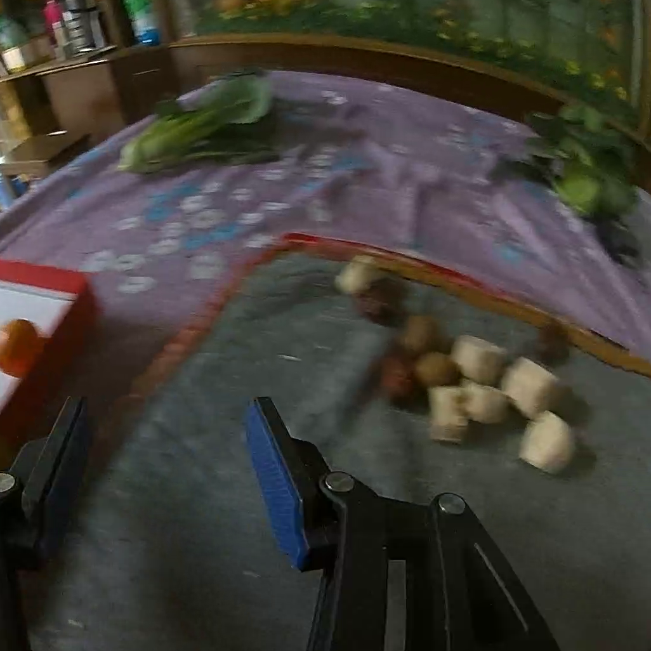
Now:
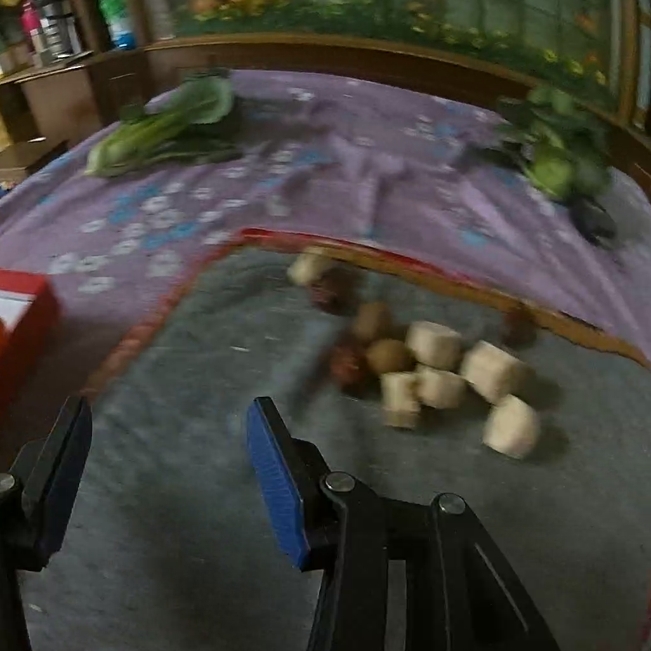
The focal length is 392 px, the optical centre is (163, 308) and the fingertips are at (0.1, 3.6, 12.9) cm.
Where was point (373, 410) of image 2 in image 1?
[421, 423]
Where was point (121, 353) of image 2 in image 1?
[166, 357]
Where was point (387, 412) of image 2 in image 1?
[436, 426]
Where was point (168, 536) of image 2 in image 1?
[211, 546]
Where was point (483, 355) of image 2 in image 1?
[524, 371]
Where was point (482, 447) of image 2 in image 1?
[519, 462]
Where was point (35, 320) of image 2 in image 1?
[73, 320]
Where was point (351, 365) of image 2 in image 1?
[401, 378]
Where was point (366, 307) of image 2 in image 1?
[414, 319]
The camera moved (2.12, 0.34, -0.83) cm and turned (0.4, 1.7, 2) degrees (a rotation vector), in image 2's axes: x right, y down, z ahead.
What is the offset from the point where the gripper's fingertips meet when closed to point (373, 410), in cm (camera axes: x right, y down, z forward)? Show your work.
Same point in image 1: (421, 423)
Lens distortion: too large to triangulate
Estimated depth ≈ 17.5 cm
Right of the camera ≈ 10.7 cm
Down from the camera ≈ 5.2 cm
Offset = (right, down, depth) − fingertips = (10.7, 5.2, 17.5) − (0.1, 3.6, 12.9) = (10.6, 1.6, 4.6) cm
Between the fingers? no
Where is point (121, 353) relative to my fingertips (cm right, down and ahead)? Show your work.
Same point in image 1: (166, 357)
Lens distortion: small
Corrected for the turn = (166, 357) rotated by (-0.4, -1.7, -2) degrees = (156, 360)
Shift in x = 156 − 121 = 35 px
Pixels from centre = 156 − 163 = -7 px
Depth = (focal length × move right − pixels from centre × move ahead) ÷ shift = (392 × 2.12 − (-7) × (-0.83)) ÷ 35 = (831.04 − 5.81) ÷ 35 = 825.23 ÷ 35 = 23.6 cm
Right of the camera = (x − centre x) × depth ÷ focal length = (121 − 163) × 23.6 ÷ 392 = -2.5 cm
Down from the camera = (y − centre y) × depth ÷ focal length = (353 − 308) × 23.6 ÷ 392 = 2.7 cm
Offset = (right, down, depth) − fingertips = (-2.5, 2.7, 23.6) − (0.1, 3.6, 12.9) = (-2.6, -0.9, 10.7) cm
Between the fingers? no
